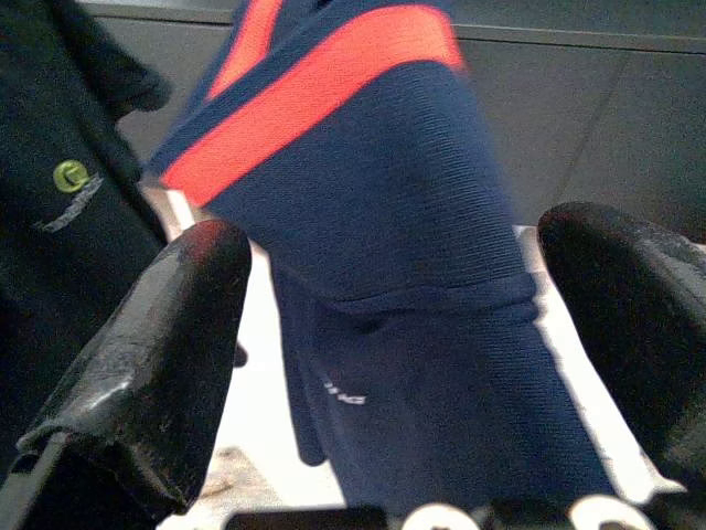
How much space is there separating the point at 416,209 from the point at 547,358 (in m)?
0.042

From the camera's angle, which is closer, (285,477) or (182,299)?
(182,299)

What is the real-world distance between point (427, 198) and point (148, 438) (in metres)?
0.072

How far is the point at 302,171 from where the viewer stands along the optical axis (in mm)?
117

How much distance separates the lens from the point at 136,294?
0.222 ft

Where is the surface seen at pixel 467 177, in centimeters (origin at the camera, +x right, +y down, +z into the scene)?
(2.4, -1.7, 9.4)

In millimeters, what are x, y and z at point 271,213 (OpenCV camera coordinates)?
(-24, -13, 128)

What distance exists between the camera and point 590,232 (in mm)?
84

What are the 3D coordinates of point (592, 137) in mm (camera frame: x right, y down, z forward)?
(333, -170, 614)

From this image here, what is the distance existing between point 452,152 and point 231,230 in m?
0.051

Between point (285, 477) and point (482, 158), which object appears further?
point (285, 477)

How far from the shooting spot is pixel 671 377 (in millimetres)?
65

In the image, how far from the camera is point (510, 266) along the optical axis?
0.087 metres

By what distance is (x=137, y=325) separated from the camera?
0.202ft

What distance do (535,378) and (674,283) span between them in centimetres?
3.1

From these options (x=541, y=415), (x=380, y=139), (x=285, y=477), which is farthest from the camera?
(x=285, y=477)

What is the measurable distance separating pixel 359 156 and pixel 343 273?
0.036 metres

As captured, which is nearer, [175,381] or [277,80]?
[175,381]

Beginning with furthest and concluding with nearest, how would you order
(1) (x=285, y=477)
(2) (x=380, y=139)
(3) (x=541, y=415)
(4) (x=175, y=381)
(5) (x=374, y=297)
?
(1) (x=285, y=477), (5) (x=374, y=297), (2) (x=380, y=139), (3) (x=541, y=415), (4) (x=175, y=381)

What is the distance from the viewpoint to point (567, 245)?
9.3cm

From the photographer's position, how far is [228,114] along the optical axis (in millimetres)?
117

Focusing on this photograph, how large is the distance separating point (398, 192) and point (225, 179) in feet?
0.168

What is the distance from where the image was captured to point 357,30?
102 millimetres
